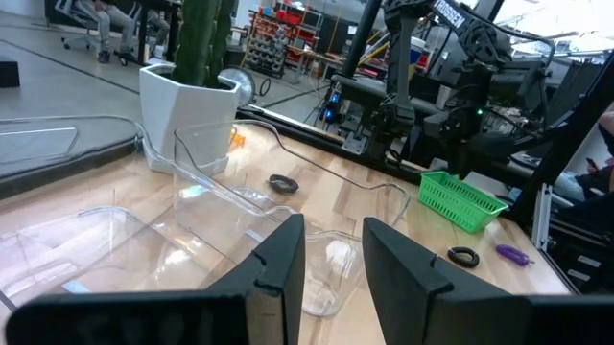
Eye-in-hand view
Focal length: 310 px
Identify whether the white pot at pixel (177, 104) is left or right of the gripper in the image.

Left.

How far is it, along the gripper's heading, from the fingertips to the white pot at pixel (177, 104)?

0.323 metres.

